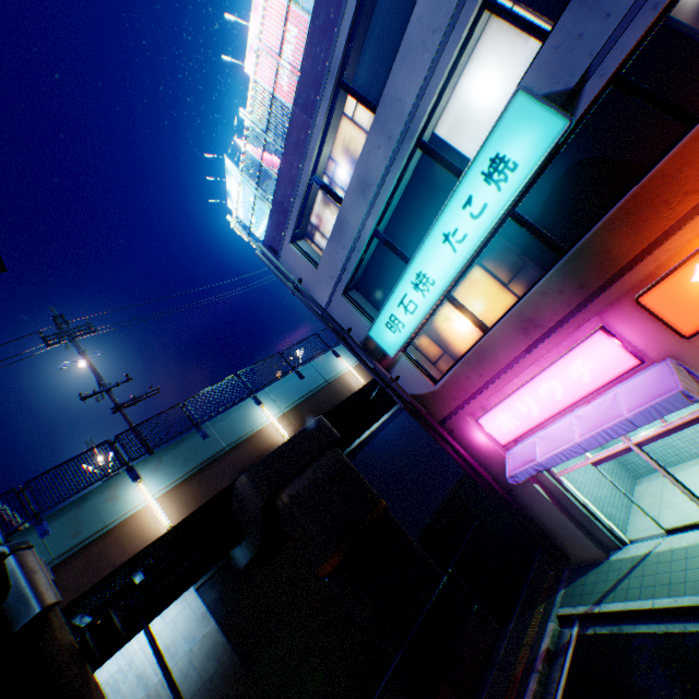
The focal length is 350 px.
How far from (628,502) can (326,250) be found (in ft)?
42.0

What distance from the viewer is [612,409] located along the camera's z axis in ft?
26.8

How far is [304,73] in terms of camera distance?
10.1m

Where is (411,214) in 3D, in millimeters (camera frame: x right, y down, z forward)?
(1836, -4013, 10398)

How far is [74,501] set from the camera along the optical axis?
1091 centimetres

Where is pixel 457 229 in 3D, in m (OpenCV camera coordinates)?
(2.74, -3.05, 8.91)

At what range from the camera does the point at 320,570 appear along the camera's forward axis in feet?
40.8

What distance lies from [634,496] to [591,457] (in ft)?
11.4

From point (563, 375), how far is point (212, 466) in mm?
11876

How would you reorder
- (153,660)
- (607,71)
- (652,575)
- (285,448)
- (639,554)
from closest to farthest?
1. (607,71)
2. (652,575)
3. (639,554)
4. (285,448)
5. (153,660)

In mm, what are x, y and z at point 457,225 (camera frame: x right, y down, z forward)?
(2729, -3145, 8867)

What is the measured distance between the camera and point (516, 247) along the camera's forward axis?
887 cm

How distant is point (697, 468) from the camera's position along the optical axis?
33.0ft

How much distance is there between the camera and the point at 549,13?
6.80 metres

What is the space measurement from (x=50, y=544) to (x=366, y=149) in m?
14.5

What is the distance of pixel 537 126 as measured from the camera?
23.0 ft

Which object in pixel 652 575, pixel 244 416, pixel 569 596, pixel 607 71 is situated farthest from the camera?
pixel 244 416

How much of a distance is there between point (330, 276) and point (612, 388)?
9006 mm

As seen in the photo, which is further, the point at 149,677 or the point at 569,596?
the point at 149,677

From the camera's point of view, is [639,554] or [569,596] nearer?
[639,554]

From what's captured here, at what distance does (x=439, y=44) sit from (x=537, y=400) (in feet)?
29.0

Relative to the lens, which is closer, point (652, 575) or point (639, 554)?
point (652, 575)

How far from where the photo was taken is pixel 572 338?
8727mm
